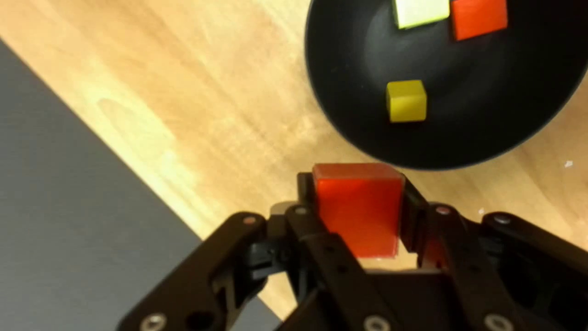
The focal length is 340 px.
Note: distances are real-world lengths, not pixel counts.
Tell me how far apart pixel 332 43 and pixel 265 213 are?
0.18 m

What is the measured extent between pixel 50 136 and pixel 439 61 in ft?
1.44

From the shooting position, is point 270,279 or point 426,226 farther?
point 270,279

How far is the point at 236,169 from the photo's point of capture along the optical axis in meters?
0.34

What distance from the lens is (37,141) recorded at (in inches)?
16.05

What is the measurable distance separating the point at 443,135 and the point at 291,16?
0.522 ft

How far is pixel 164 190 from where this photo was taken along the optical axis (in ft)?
1.22

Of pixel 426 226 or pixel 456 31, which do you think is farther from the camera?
pixel 456 31

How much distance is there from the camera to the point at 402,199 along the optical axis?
0.15 m

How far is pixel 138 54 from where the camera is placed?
1.060ft

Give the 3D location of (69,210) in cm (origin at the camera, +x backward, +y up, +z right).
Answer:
(-43.2, -5.5, -29.0)

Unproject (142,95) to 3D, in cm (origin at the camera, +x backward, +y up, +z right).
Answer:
(-33.7, 7.2, -15.3)

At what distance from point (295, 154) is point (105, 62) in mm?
208

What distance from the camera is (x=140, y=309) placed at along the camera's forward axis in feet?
0.26

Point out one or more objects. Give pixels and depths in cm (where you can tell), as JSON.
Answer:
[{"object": "black bowl", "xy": [349, 92], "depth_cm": 27.4}, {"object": "pale yellow block", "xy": [421, 11]}, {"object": "darker yellow block", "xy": [407, 102], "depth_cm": 26.6}, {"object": "red block", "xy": [478, 18], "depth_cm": 24.1}]

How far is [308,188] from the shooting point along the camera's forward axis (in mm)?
148

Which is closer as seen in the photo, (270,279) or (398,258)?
(398,258)

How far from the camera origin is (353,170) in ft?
0.50
